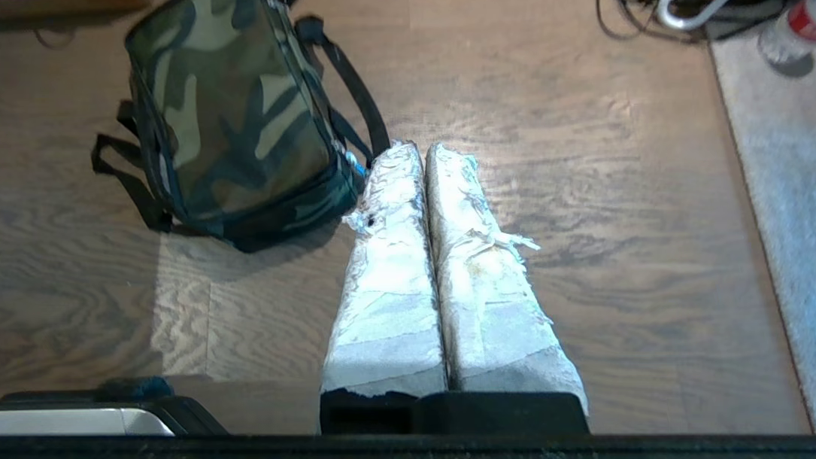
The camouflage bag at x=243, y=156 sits 21.0 inches from the camera.
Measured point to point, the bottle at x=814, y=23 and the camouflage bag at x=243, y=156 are 28.9 inches apart.
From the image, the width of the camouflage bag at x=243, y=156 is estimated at 14.8 inches.
